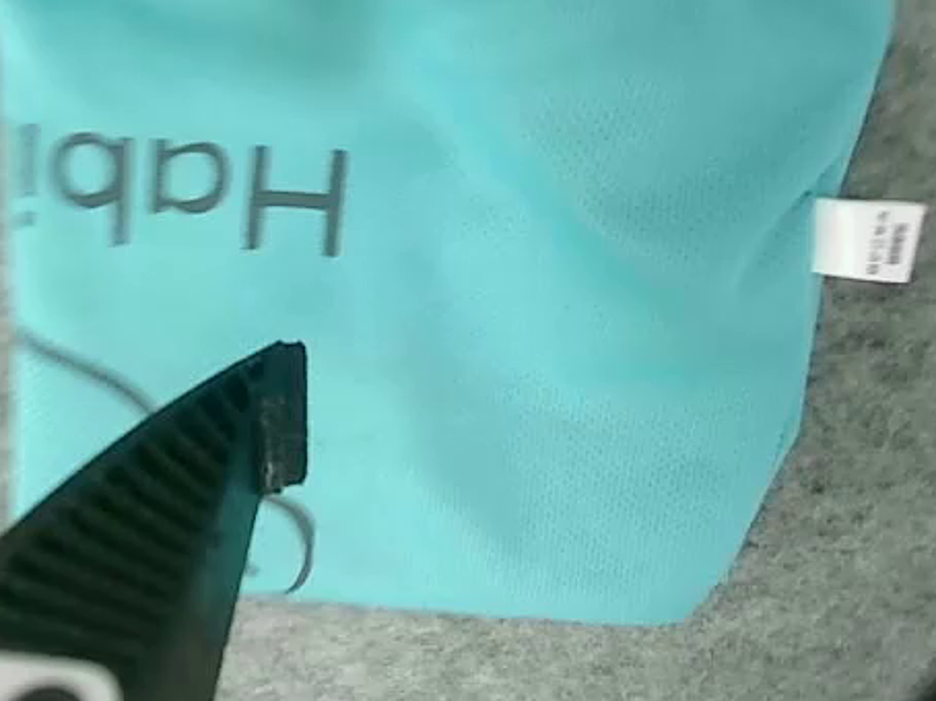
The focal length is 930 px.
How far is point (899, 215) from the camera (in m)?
0.18
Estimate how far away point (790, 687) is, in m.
0.23
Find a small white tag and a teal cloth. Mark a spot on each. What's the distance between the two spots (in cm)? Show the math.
Small white tag: pixel (864, 242), depth ≈ 17.9 cm
Teal cloth: pixel (440, 56), depth ≈ 16.0 cm
Gap across the image ≈ 8.9 cm
Depth gap = 17.9 - 16.0 = 1.9 cm
Total distance = sqrt(gap across the image^2 + depth gap^2) = sqrt(8.9^2 + 1.9^2) = 9.1 cm
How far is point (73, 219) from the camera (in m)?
0.18
